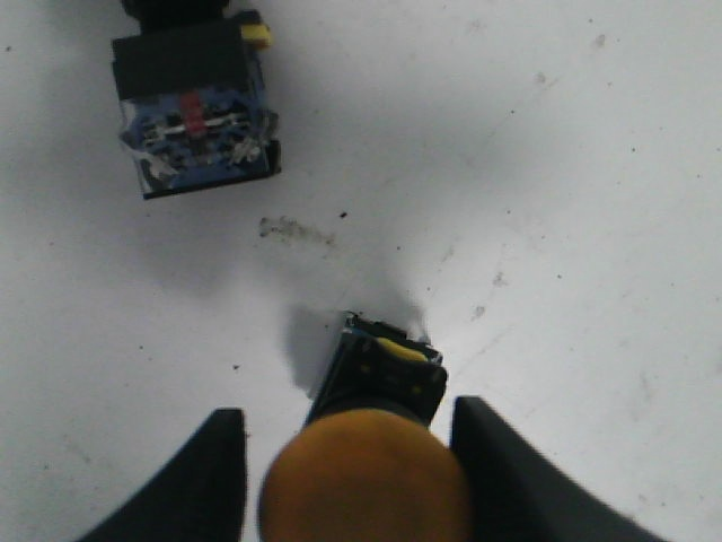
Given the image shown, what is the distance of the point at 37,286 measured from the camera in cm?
17.8

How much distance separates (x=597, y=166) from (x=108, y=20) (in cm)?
15.3

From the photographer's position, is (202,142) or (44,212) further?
(44,212)

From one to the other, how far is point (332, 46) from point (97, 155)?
79 mm

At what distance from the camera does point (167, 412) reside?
183mm

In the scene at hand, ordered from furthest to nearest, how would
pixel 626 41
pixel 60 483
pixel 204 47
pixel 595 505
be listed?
pixel 60 483 > pixel 626 41 > pixel 204 47 > pixel 595 505

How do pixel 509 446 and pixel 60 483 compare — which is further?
pixel 60 483

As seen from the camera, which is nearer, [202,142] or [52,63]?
[202,142]

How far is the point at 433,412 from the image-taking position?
0.14m

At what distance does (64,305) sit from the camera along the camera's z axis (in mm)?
178

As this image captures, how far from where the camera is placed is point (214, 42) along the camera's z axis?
5.42 inches

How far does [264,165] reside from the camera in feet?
0.48

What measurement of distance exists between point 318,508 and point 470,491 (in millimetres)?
26

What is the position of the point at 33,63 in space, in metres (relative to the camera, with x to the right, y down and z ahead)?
(-0.099, -0.055, 0.168)

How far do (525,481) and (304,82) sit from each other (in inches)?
5.10

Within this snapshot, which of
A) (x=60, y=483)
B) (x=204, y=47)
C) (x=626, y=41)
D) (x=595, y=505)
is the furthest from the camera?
(x=60, y=483)

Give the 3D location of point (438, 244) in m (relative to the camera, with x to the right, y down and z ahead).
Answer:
(0.024, -0.001, 0.174)

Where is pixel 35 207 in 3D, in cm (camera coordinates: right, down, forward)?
(-10.2, -1.2, 17.4)

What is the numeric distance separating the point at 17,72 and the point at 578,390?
20.1 cm

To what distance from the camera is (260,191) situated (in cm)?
17.2

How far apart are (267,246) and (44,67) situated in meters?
0.09

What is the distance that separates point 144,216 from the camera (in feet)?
0.57

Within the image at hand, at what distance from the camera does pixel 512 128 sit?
169mm
